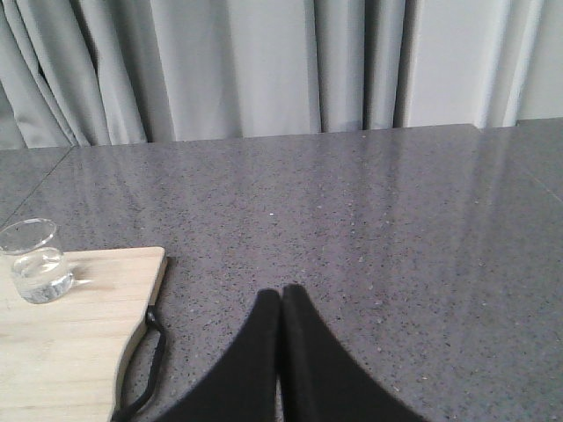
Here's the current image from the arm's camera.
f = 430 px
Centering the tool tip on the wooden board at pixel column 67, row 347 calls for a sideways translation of 169 millimeters left.
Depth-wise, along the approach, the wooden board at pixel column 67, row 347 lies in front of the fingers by 184 millimeters.
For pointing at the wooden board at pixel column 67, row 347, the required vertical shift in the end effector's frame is down.
